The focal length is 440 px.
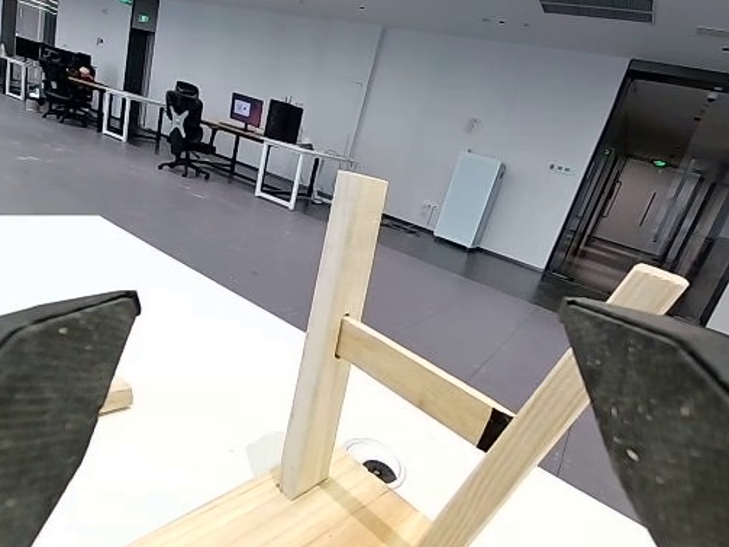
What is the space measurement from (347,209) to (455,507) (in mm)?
173

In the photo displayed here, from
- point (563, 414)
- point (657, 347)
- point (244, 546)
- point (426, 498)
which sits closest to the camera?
point (657, 347)

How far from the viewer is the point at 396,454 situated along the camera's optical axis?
39.6 centimetres

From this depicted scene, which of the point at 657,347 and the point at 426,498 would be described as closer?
the point at 657,347

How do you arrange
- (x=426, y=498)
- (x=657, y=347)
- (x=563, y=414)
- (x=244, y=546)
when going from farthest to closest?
1. (x=426, y=498)
2. (x=244, y=546)
3. (x=563, y=414)
4. (x=657, y=347)

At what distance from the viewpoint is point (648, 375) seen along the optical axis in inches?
2.80

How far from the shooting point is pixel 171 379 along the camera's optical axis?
1.340 feet

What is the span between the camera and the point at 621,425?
0.256 feet

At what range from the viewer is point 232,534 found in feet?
0.83

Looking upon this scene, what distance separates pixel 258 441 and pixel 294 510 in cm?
8.7

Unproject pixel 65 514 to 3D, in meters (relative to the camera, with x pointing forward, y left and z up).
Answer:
(0.252, 0.174, -0.140)

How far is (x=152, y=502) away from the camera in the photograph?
0.903 ft

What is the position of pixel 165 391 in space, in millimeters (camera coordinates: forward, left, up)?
(390, 178, -105)

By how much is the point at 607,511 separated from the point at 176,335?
459 mm

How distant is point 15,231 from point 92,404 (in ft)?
2.38

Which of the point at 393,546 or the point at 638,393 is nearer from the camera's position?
the point at 638,393

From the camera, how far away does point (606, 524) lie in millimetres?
386

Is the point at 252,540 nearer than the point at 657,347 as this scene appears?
No

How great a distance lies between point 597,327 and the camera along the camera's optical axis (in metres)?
0.09

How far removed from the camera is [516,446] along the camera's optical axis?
211 millimetres

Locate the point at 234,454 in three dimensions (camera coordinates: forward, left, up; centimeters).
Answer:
(33.5, 10.0, -13.9)

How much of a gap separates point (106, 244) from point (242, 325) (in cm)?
30.1
